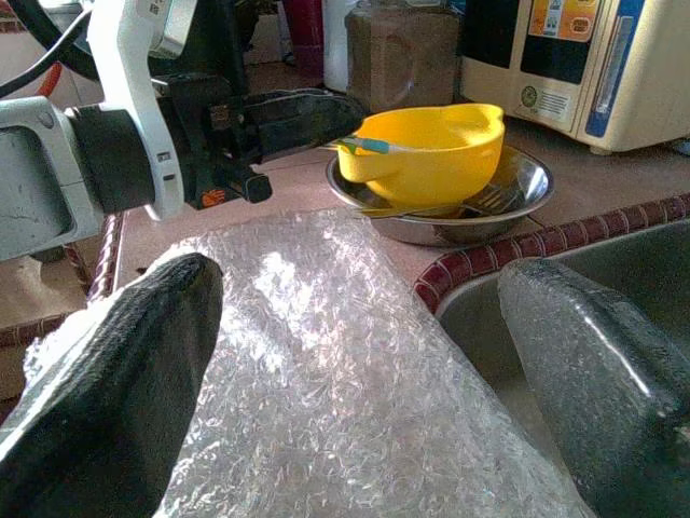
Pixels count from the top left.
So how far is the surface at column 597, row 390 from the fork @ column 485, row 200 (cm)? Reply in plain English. Measured point to point, the surface at column 597, row 390 and the fork @ column 485, row 200 are 25.7 centimeters apart.
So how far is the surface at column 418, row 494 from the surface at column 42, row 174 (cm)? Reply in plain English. Measured point to point, the surface at column 418, row 494 and the surface at column 42, row 174 are 17.1 centimeters apart.
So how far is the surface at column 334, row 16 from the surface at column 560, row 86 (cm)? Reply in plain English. Measured point to point, the surface at column 334, row 16 and the surface at column 560, row 86 are 31.6 centimeters apart.
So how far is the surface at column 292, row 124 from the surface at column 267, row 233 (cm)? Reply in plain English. Measured point to point, the surface at column 292, row 124 and the surface at column 267, row 233 are 5.7 centimeters apart.
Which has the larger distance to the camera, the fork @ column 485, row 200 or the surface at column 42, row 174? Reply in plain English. As for the fork @ column 485, row 200 and the surface at column 42, row 174, the farther away is the fork @ column 485, row 200.
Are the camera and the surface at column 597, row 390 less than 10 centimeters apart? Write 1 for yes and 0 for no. 1
